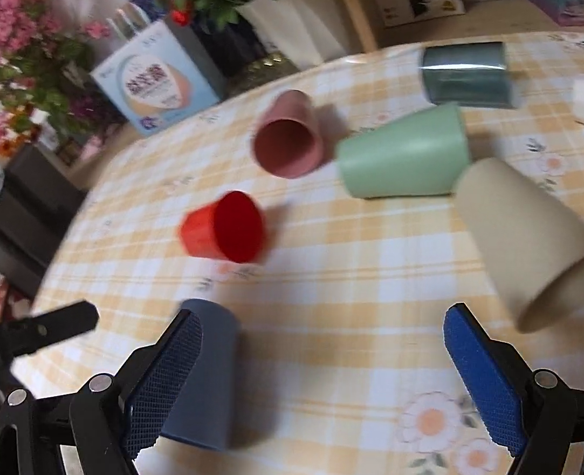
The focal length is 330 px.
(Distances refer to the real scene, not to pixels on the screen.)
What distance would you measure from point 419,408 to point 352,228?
0.158m

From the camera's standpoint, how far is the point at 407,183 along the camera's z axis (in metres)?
0.244

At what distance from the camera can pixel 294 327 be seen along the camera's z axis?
0.253m

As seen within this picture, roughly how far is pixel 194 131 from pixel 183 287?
0.347 m

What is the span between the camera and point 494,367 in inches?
2.86

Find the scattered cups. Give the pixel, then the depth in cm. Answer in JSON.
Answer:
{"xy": [401, 154], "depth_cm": 23.2}

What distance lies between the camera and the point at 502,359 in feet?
0.243

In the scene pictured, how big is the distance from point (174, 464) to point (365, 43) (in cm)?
55.8

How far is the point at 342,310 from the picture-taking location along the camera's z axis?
242 mm

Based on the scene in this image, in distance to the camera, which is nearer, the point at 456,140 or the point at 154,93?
the point at 456,140

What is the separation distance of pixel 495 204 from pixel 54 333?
10.37 inches

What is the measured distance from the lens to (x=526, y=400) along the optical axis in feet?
0.196

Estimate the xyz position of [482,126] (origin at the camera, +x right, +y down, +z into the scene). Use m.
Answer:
(0.189, -0.110, 0.280)

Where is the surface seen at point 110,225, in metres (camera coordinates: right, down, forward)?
(-0.318, -0.018, 0.522)

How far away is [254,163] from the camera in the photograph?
411mm

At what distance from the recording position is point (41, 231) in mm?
744

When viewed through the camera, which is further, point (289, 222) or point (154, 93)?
point (154, 93)

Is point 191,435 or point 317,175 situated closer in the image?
point 191,435
